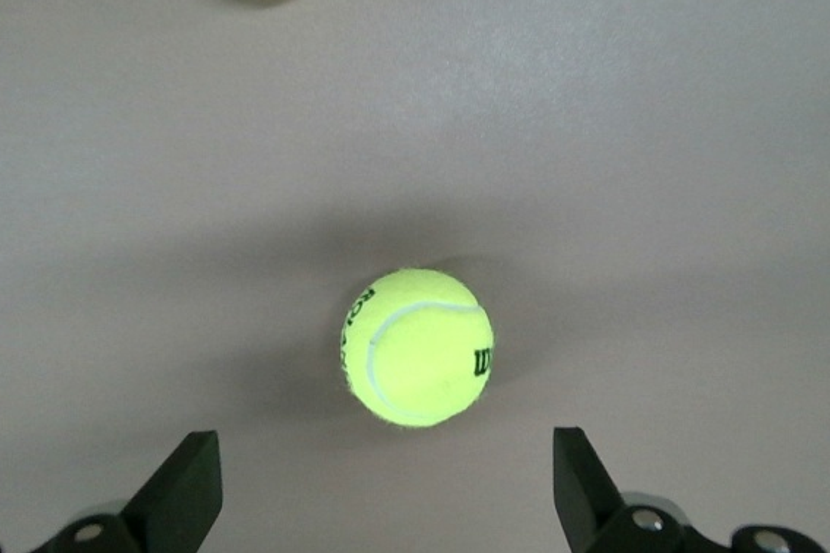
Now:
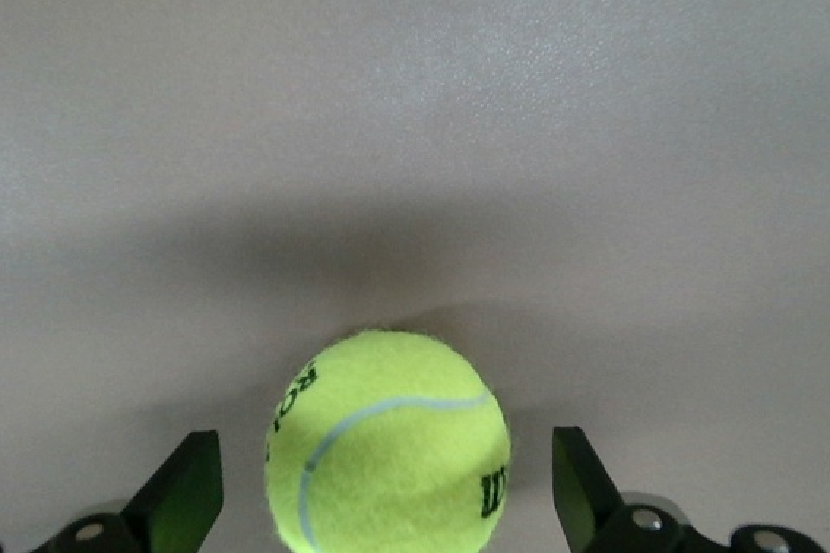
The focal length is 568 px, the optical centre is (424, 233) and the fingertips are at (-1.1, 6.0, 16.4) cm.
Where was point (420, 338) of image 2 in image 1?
[438, 273]
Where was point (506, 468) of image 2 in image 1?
[490, 351]
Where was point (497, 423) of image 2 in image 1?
[485, 321]
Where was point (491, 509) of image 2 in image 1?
[481, 371]
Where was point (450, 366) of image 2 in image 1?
[457, 288]
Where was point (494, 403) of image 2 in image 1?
[483, 311]
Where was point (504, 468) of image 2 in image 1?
[489, 350]
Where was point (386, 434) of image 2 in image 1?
[419, 322]
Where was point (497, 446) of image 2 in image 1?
[485, 335]
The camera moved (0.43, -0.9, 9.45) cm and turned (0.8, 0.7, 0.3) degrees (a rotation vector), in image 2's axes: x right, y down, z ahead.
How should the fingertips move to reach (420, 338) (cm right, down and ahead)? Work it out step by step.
In image 1: (438, 273)
Lens distortion: small
With the camera's turn undone = (438, 273) rotated by (-0.8, -0.7, -0.3) degrees = (431, 281)
Disparity in y = 281 - 338 = -57 px
Pixels from centre = 281 - 233 = 48 px
Depth = (focal length * move down - pixels from centre * move ahead) / disparity = (568 * (-0.9) - 48 * 9.45) / (-57) = (-511.2 - 453.6) / (-57) = -964.8 / (-57) = 16.9 cm
Right of the camera = (x - centre x) * depth / focal length = (420 - 424) * 16.9 / 568 = -0.1 cm
Down from the camera = (y - centre y) * depth / focal length = (338 - 233) * 16.9 / 568 = 3.1 cm
From the fingertips = (right, down, depth) - fingertips = (-0.1, 3.1, 16.9) - (-1.1, 6.0, 16.4) = (1.0, -2.9, 0.5) cm
Between the fingers? no
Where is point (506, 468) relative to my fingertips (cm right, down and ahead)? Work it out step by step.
In image 1: (490, 351)
Lens distortion: small
With the camera's turn undone = (490, 351) rotated by (-0.8, -0.7, -0.3) degrees = (484, 359)
Disparity in y = 359 - 468 = -109 px
Pixels from centre = 359 - 233 = 126 px
Depth = (focal length * move down - pixels from centre * move ahead) / disparity = (568 * (-0.9) - 126 * 9.45) / (-109) = (-511.2 - 1190.7) / (-109) = -1701.9 / (-109) = 15.6 cm
Right of the camera = (x - centre x) * depth / focal length = (506 - 424) * 15.6 / 568 = 2.3 cm
Down from the camera = (y - centre y) * depth / focal length = (468 - 233) * 15.6 / 568 = 6.5 cm
From the fingertips = (right, down, depth) - fingertips = (2.3, 6.5, 15.6) - (-1.1, 6.0, 16.4) = (3.4, 0.5, -0.8) cm
Between the fingers? maybe
